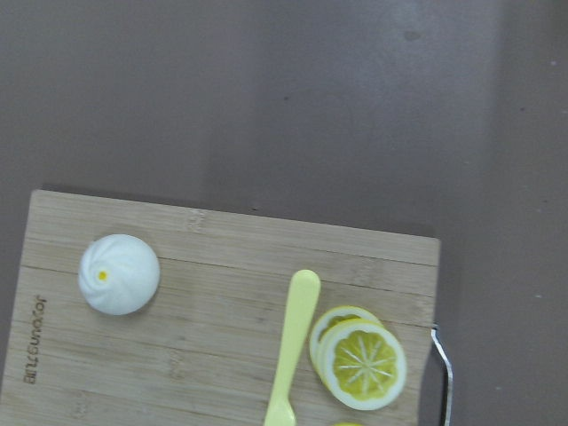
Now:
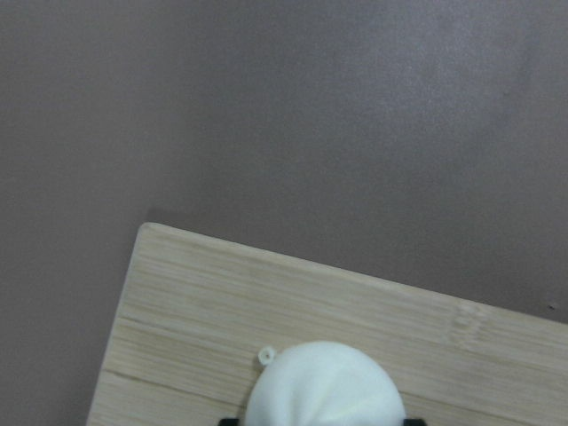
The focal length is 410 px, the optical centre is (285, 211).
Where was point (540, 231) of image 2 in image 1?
[245, 168]
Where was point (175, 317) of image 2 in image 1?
[52, 234]
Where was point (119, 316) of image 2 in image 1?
[26, 238]
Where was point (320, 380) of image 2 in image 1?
[103, 247]
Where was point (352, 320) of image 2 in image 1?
[138, 225]
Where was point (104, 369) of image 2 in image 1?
[21, 265]
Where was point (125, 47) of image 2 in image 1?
[23, 99]
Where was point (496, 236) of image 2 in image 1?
[222, 174]
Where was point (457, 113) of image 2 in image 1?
[197, 109]
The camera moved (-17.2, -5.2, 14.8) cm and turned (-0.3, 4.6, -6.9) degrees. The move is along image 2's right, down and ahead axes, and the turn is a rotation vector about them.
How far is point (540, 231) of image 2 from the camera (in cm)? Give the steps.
In image 1: (245, 168)
Lens distortion: small
Corrected for the turn = (245, 168) rotated by (0.3, -4.6, 6.9) degrees = (217, 159)
Disparity in x = 217 - 540 = -323 px
Pixels from centre = 217 - 285 = -68 px
Depth = (focal length · move right - pixels from centre · move ahead) / disparity = (410 · (-17.2) - (-68) · 14.8) / (-323) = (-7052 - (-1006.4)) / (-323) = -6045.6 / (-323) = 18.7 cm
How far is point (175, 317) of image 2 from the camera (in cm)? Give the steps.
In image 1: (52, 234)
Lens distortion: small
Corrected for the turn = (52, 234) rotated by (0.3, -4.6, 6.9) degrees = (5, 201)
Disparity in x = 5 - 175 = -170 px
Pixels from centre = 5 - 285 = -280 px
Depth = (focal length · move right - pixels from centre · move ahead) / disparity = (410 · (-17.2) - (-280) · 14.8) / (-170) = (-7052 - (-4144)) / (-170) = -2908 / (-170) = 17.1 cm
